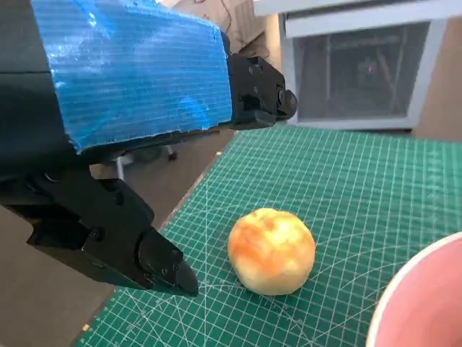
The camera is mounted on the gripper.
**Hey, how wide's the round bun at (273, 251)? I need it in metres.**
0.075m

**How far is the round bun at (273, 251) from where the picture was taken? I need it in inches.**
Somewhere near 8.9in.

